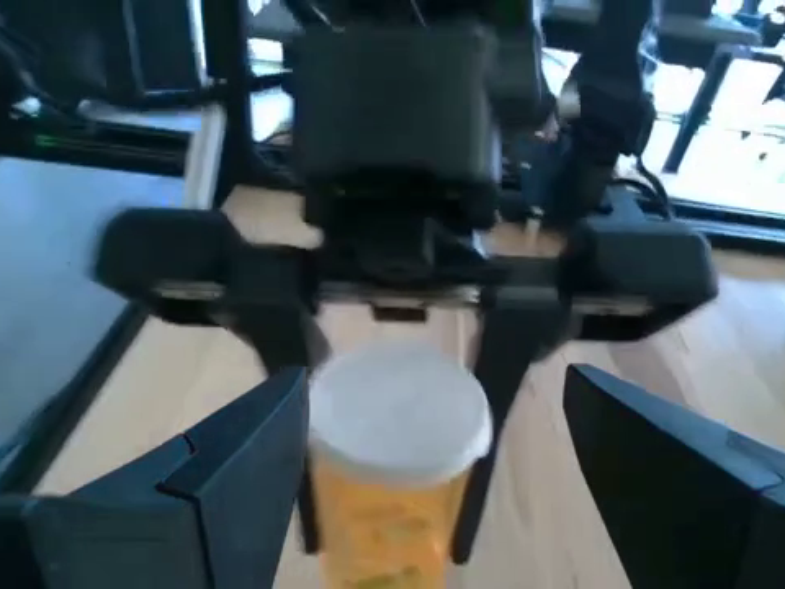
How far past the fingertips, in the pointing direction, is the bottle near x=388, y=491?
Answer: That'd be 6 mm.
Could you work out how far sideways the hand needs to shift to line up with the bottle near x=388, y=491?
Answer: Looks like 12 mm to the left.
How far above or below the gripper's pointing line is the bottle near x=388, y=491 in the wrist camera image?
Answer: 32 mm down in the wrist view.
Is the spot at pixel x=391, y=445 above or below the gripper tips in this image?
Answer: The spot at pixel x=391, y=445 appears below the gripper tips in the image.
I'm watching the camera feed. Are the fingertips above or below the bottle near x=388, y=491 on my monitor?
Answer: In the picture, the fingertips are above the bottle near x=388, y=491.
